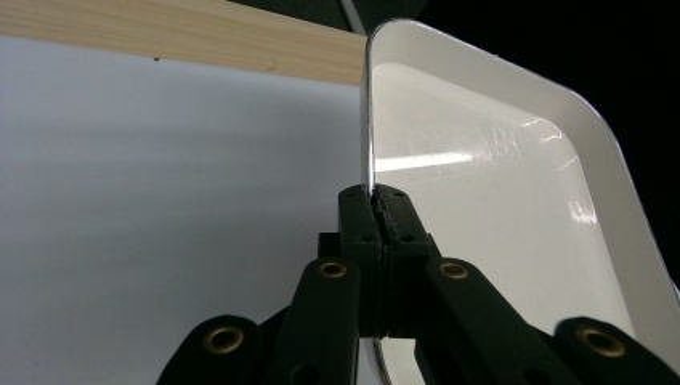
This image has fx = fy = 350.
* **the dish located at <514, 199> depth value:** 18 cm.
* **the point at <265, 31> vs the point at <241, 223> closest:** The point at <241, 223>.
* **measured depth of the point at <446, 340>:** 6 cm.
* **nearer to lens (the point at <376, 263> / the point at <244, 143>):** The point at <376, 263>.
